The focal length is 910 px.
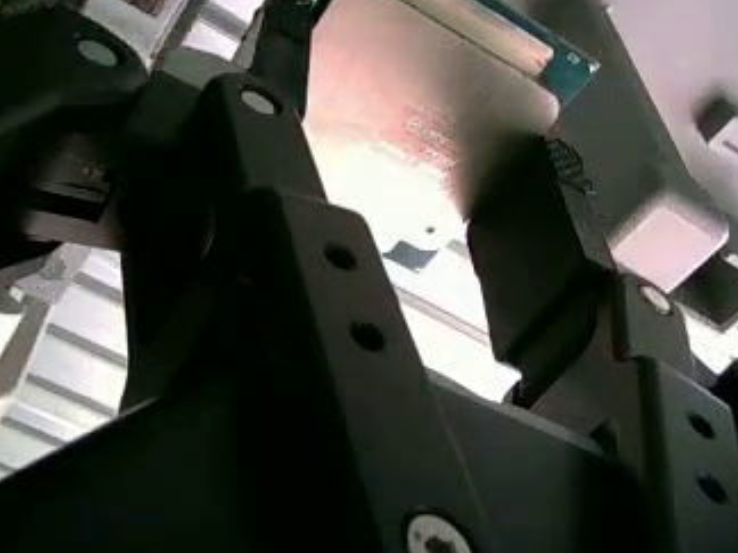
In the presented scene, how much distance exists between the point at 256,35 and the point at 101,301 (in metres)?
0.345

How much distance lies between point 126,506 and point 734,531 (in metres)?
0.053

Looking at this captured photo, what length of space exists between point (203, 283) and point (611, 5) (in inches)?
11.56

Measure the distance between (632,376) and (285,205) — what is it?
0.143 feet

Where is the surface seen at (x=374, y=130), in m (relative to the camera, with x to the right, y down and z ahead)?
(0.001, -0.023, 0.141)

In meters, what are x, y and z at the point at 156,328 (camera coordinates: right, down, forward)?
(-0.024, 0.006, 0.104)

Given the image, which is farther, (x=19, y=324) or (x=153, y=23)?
(x=19, y=324)

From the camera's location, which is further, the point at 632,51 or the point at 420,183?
the point at 632,51

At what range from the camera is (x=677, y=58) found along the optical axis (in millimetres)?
359

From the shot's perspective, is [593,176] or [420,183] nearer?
[420,183]

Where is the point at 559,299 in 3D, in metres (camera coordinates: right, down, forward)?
(0.026, 0.003, 0.127)

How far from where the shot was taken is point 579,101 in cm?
30.6

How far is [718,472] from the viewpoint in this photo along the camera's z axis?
0.091m

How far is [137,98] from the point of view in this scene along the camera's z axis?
0.343 ft

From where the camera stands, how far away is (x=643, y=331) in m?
0.113

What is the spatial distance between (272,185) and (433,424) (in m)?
0.033

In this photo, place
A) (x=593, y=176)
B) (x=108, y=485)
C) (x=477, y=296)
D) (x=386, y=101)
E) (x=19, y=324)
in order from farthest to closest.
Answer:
(x=477, y=296) > (x=593, y=176) > (x=19, y=324) > (x=386, y=101) > (x=108, y=485)

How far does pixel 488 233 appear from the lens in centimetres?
15.0

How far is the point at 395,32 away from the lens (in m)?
0.136

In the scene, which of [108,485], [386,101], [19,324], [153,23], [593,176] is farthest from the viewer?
[593,176]

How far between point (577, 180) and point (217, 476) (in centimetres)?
9.1

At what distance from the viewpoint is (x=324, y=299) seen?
0.080 meters

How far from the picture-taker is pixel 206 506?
0.225 feet
